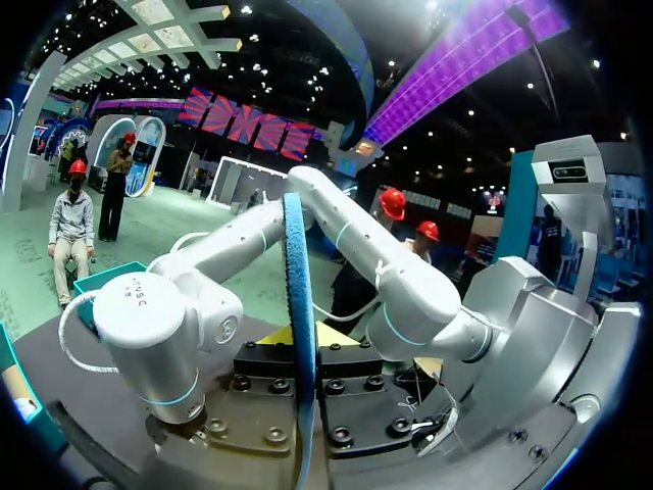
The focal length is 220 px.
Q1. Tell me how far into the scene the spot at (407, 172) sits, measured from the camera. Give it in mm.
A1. 6410 millimetres.

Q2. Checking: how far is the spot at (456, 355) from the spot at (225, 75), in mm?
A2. 7951 millimetres.

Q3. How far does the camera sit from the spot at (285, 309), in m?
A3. 2.853 metres.

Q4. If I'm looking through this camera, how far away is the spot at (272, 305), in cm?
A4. 282.5 centimetres.

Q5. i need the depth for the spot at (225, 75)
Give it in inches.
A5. 191.7 inches.

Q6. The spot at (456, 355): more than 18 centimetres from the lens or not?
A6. Yes.

